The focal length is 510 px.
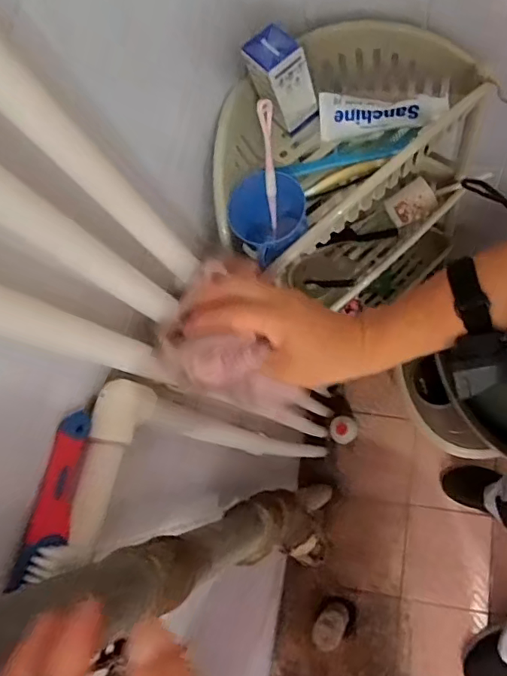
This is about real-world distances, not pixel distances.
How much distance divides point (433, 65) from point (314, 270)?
15.74 inches

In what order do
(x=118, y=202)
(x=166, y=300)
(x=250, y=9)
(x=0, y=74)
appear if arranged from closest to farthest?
(x=0, y=74) < (x=118, y=202) < (x=166, y=300) < (x=250, y=9)

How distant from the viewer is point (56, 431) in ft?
1.334

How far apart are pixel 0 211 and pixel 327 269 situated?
656 millimetres

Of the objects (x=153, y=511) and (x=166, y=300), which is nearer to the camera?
(x=166, y=300)

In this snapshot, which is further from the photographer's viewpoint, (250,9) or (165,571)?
(250,9)

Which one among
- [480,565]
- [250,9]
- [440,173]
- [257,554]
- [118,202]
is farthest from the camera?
[480,565]

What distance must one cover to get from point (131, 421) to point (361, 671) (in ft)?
3.858

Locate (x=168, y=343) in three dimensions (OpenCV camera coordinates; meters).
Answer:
(-0.060, -0.003, 0.441)

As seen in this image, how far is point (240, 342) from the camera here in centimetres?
42.2

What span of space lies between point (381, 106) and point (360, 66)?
0.215 feet

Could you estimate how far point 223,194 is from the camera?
0.572 meters

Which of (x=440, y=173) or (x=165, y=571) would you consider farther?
(x=440, y=173)

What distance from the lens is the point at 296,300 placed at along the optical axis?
17.02 inches

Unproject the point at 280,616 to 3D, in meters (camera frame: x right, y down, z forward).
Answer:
(0.099, 0.663, 1.388)

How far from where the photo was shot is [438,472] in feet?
4.302

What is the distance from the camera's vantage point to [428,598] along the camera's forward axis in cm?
128.4

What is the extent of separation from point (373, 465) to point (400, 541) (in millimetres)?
189

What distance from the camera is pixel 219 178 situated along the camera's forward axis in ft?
1.879

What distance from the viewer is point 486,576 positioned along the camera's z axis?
1.257 meters

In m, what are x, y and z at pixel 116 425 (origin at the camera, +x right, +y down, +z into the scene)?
(-0.094, 0.058, 0.430)

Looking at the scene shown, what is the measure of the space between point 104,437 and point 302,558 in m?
0.562

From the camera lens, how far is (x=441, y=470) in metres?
1.309
